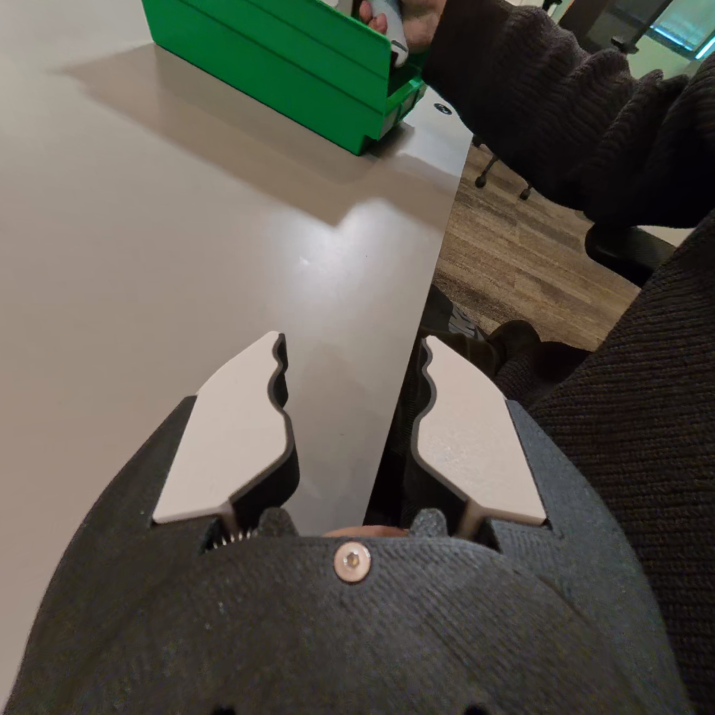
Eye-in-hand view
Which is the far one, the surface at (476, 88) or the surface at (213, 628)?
the surface at (476, 88)

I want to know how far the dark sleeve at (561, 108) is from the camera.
0.294 m

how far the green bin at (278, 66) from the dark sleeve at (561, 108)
0.285 m

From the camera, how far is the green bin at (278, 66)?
0.306 m

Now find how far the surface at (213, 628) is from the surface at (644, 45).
5.522 m

